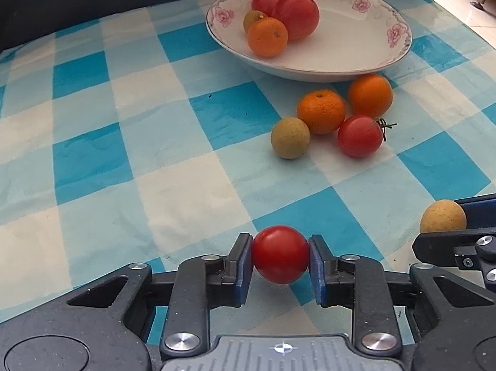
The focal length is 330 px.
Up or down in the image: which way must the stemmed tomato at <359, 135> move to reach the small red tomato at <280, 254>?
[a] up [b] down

b

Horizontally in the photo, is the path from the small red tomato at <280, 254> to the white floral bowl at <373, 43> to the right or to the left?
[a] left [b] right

b

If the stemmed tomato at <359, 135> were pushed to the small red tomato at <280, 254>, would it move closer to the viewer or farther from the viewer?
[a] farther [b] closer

b

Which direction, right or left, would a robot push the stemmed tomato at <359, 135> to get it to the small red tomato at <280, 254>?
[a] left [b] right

a

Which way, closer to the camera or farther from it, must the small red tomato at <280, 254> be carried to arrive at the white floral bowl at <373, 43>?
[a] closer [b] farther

b

